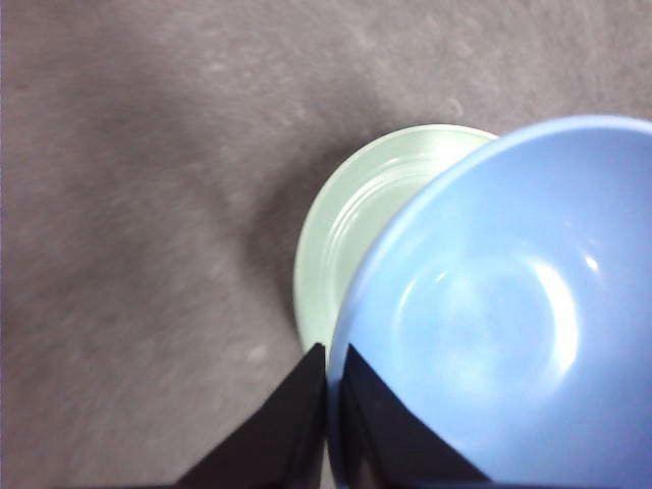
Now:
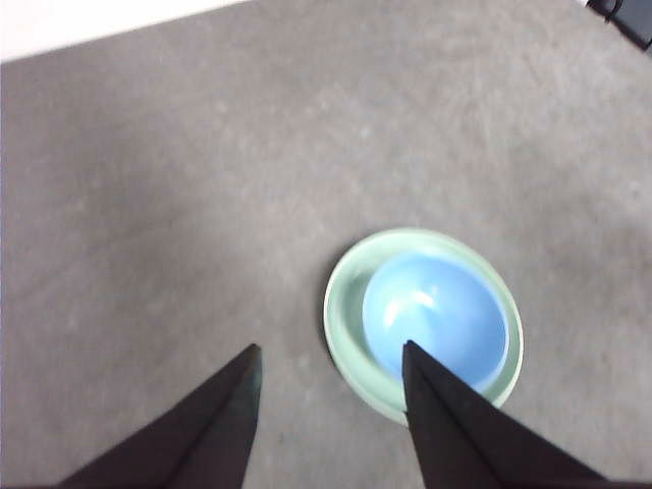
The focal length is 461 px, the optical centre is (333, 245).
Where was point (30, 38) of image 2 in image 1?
out of view
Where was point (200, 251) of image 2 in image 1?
[79, 140]
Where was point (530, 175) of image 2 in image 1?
[633, 41]
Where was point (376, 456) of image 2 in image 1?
out of view
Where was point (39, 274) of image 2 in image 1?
out of view
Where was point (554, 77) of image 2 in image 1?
out of view
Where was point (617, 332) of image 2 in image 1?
out of view
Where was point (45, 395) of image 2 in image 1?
out of view
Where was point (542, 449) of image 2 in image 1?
on the gripper
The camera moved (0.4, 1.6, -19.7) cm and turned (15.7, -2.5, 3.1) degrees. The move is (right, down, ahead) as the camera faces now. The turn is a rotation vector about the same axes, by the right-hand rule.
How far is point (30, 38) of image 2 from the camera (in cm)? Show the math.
Same point in image 1: out of view, so can't triangulate
Estimated depth ≈ 51.2 cm
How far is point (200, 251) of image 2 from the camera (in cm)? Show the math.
Same point in image 1: (79, 140)
Lens distortion: small
Corrected for the turn = (79, 140) rotated by (-15.7, 2.5, -3.1) degrees = (108, 282)
Parallax in x = 108 − 200 = -92 px
Pixels from centre = 108 − 333 = -225 px
Depth = (focal length × move right − pixels from centre × move ahead) / parallax = (461 × 0.4 − (-225) × (-19.7)) / (-92) = (184.4 − 4432.5) / (-92) = -4248.1 / (-92) = 46.2 cm
